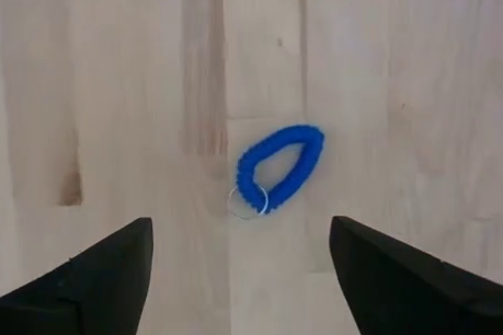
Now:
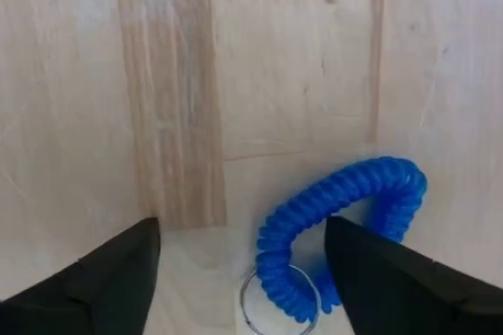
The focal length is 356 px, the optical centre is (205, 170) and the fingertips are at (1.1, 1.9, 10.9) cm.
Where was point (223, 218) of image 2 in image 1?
[225, 150]
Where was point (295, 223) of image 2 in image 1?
[257, 157]
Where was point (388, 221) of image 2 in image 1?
[305, 157]
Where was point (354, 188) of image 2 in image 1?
[287, 139]
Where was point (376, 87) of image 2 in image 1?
[305, 86]
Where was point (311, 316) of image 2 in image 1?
[263, 208]
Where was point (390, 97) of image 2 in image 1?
[313, 92]
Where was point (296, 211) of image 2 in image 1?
[258, 150]
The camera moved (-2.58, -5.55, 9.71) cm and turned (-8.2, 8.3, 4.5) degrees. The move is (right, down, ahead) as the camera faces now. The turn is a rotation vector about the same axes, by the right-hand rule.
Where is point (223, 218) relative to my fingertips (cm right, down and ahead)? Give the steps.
In image 1: (225, 150)
Lens distortion: small
Corrected for the turn = (225, 150) rotated by (8.2, -8.3, -4.5) degrees = (169, 98)
Disparity in y = 98 - 218 = -120 px
Pixels from centre = 98 - 170 = -72 px
Depth = (focal length × move down - pixels from centre × move ahead) / disparity = (356 × (-5.55) - (-72) × 9.71) / (-120) = (-1975.8 - (-699.12)) / (-120) = -1276.68 / (-120) = 10.6 cm
Right of the camera = (x - centre x) × depth / focal length = (223 - 205) × 10.6 / 356 = 0.5 cm
Down from the camera = (y - centre y) × depth / focal length = (218 - 170) × 10.6 / 356 = 1.4 cm
Offset = (right, down, depth) - fingertips = (0.5, 1.4, 10.6) - (1.1, 1.9, 10.9) = (-0.6, -0.5, -0.3) cm
Between the fingers? yes
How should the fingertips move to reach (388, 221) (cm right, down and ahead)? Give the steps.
In image 1: (305, 157)
Lens distortion: small
Corrected for the turn = (305, 157) rotated by (8.2, -8.3, -4.5) degrees = (249, 101)
Disparity in x = 249 - 388 = -139 px
Pixels from centre = 249 - 205 = 44 px
Depth = (focal length × move right - pixels from centre × move ahead) / disparity = (356 × (-2.58) - 44 × 9.71) / (-139) = (-918.48 - 427.24) / (-139) = -1345.72 / (-139) = 9.7 cm
Right of the camera = (x - centre x) × depth / focal length = (388 - 205) × 9.7 / 356 = 5.0 cm
Down from the camera = (y - centre y) × depth / focal length = (221 - 170) × 9.7 / 356 = 1.4 cm
Offset = (right, down, depth) - fingertips = (5.0, 1.4, 9.7) - (1.1, 1.9, 10.9) = (3.9, -0.5, -1.2) cm
Between the fingers? maybe
